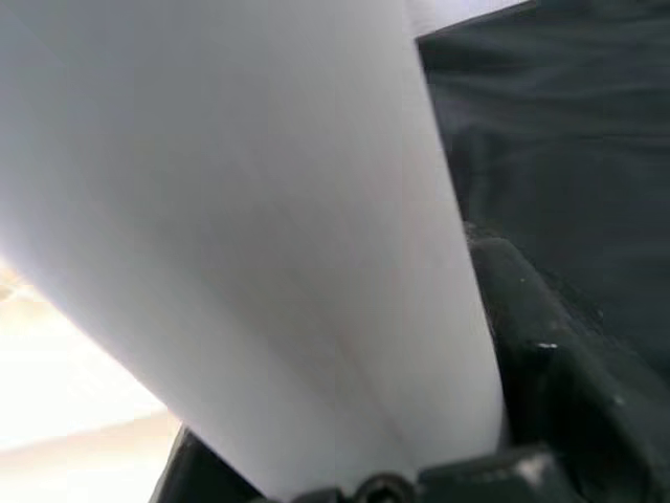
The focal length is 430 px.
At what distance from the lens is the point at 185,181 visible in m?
0.048

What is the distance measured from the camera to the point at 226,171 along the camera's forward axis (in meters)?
0.048

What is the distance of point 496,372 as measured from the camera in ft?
0.195

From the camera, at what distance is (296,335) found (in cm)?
5.8

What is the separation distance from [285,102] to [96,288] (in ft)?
0.110

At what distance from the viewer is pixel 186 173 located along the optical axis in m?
0.048

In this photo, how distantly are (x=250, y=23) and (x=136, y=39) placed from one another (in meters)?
0.012

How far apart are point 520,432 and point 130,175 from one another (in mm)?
63

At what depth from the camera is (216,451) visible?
0.065 metres

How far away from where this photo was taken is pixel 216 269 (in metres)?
0.052

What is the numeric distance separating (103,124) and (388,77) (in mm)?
34

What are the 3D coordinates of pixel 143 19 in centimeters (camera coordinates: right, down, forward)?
(-1.9, -2.3, 4.2)

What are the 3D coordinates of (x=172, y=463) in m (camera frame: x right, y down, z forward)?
(-0.026, 0.034, 0.067)

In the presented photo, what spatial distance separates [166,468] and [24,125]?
0.053 m

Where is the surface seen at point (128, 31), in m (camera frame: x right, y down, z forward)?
(-0.021, -0.022, 0.042)

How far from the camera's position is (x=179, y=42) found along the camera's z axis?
0.043 metres

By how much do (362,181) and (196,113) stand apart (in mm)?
21

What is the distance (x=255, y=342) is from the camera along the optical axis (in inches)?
2.25
